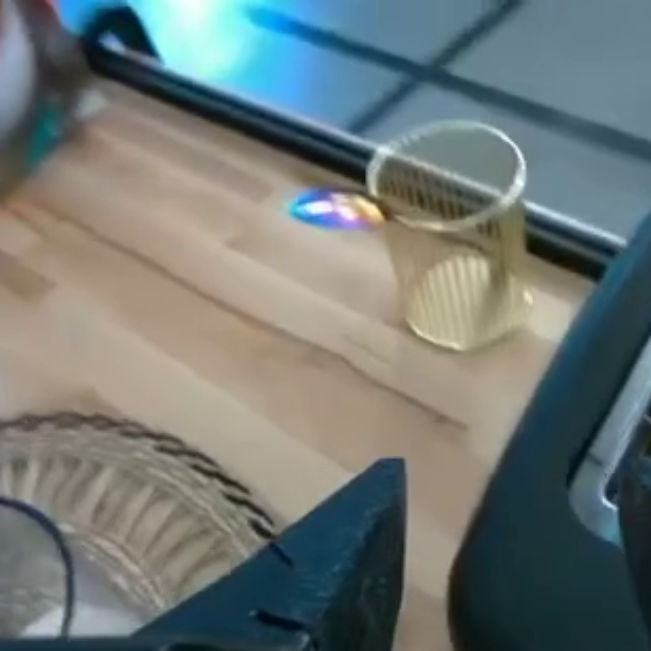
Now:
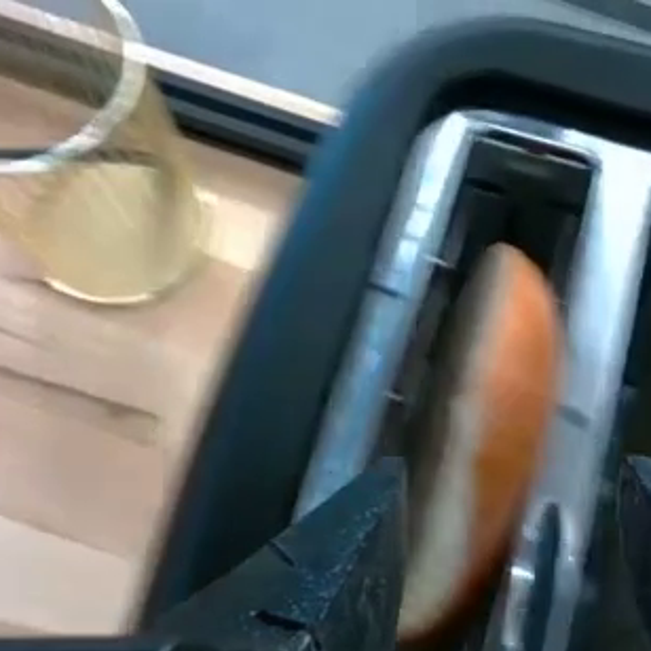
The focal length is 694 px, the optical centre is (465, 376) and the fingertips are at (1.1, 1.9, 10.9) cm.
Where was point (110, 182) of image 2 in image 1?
[466, 268]
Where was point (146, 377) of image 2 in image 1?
[462, 400]
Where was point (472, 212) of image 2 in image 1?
out of view
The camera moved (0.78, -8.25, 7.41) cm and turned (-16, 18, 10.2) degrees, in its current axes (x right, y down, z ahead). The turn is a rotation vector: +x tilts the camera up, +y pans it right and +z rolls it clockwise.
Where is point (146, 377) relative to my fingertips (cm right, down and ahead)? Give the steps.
Match in image 1: (462, 400)
Lens distortion: small
Without the rotation = (462, 400) rotated by (16, -18, -10.2) degrees = (219, 219)
Parallax in y = 219 - 377 = -158 px
Pixels from centre = 219 - 376 = -157 px
Depth = (focal length * move down - pixels from centre * move ahead) / parallax = (694 * (-8.25) - (-157) * 7.41) / (-158) = (-5725.5 - (-1163.37)) / (-158) = -4562.13 / (-158) = 28.9 cm
Right of the camera = (x - centre x) * depth / focal length = (146 - 465) * 28.9 / 694 = -13.3 cm
Down from the camera = (y - centre y) * depth / focal length = (377 - 376) * 28.9 / 694 = 0.0 cm
From the fingertips = (right, down, depth) - fingertips = (-13.3, 0.0, 28.9) - (1.1, 1.9, 10.9) = (-14.4, -1.9, 18.0) cm
Between the fingers? no
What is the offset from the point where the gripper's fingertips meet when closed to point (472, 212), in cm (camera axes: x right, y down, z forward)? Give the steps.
Match in image 1: out of view, so can't triangulate
Estimated depth ~ 15.1 cm
Right of the camera = (x - centre x) * depth / focal length = (472 - 465) * 15.1 / 694 = 0.2 cm
Down from the camera = (y - centre y) * depth / focal length = (212 - 376) * 15.1 / 694 = -3.6 cm
From the fingertips = (right, down, depth) - fingertips = (0.2, -3.6, 15.1) - (1.1, 1.9, 10.9) = (-0.9, -5.5, 4.2) cm
Between the fingers? no
